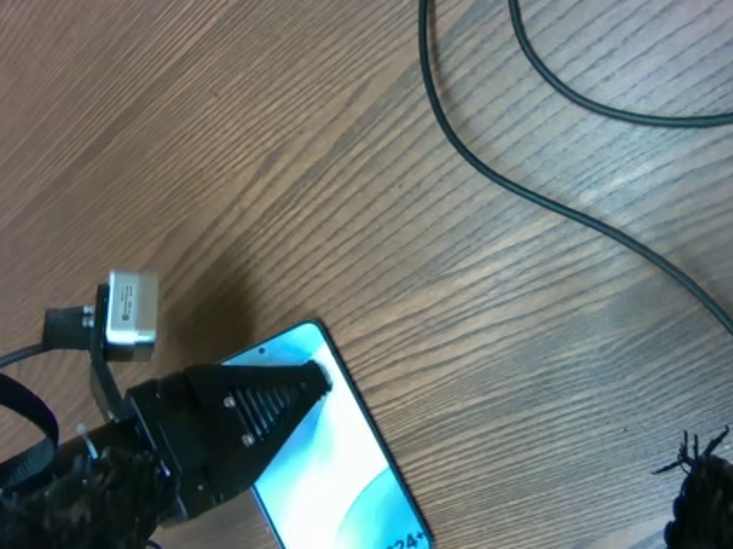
- Aligning with the phone @ column 345, row 520. Lateral correction? Vertical correction? I need it in millimeters. Count right and up as positive.
= [-50, -215]
- Question for the scene: gripper goes 90 millimetres ahead in its facing direction — is the phone @ column 345, row 520 still beyond it? True or false?
= True
